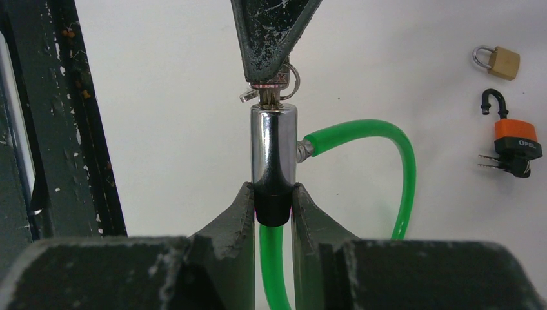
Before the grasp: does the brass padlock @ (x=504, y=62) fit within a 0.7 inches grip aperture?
no
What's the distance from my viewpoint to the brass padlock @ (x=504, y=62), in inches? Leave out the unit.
13.7
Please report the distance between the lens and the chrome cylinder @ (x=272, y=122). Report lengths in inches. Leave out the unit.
4.7
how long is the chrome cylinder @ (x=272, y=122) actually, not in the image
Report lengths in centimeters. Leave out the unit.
5.4
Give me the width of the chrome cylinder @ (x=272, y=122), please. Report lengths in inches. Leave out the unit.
0.8
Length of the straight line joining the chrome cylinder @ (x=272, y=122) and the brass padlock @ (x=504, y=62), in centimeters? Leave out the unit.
38.5
